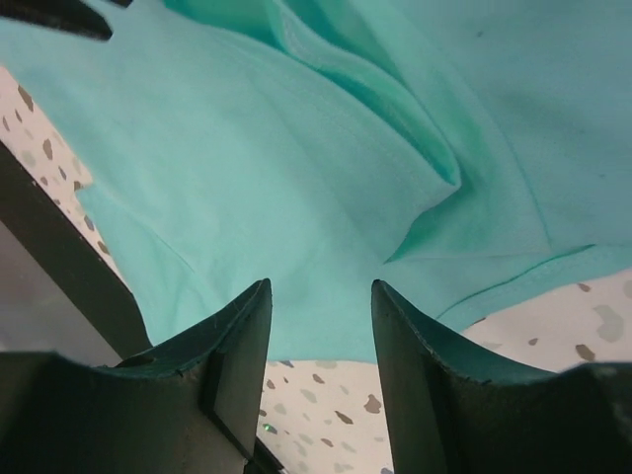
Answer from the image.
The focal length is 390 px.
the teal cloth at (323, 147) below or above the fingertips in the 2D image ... above
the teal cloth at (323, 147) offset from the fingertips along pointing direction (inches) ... 3.0
